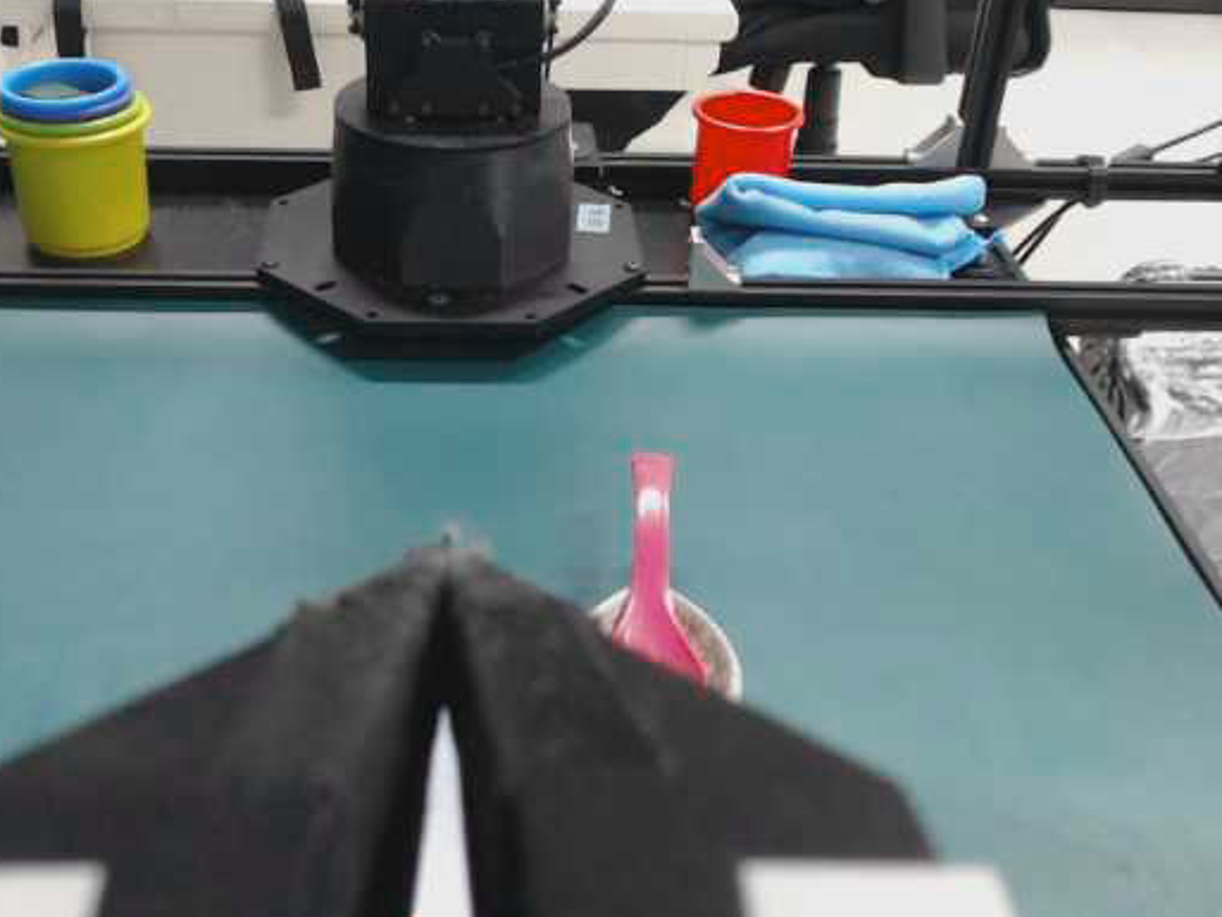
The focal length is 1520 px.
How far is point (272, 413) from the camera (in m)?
0.663
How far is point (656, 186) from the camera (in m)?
0.880
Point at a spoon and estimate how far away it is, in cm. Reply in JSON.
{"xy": [651, 575], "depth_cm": 52.3}
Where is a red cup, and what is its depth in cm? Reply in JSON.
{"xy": [744, 139], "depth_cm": 82.8}
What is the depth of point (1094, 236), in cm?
113.9
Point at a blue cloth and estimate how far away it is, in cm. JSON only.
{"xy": [842, 227], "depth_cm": 79.8}
